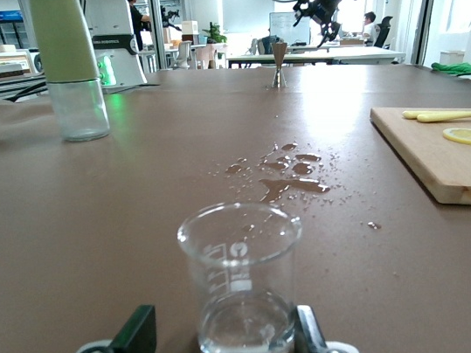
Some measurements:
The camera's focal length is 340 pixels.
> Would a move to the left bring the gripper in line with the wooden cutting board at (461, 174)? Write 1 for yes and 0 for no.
0
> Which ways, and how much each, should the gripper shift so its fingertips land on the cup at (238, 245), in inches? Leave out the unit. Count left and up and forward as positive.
[0, 1, 3]
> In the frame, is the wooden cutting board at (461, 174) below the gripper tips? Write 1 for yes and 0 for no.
0
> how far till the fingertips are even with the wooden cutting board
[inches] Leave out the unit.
5
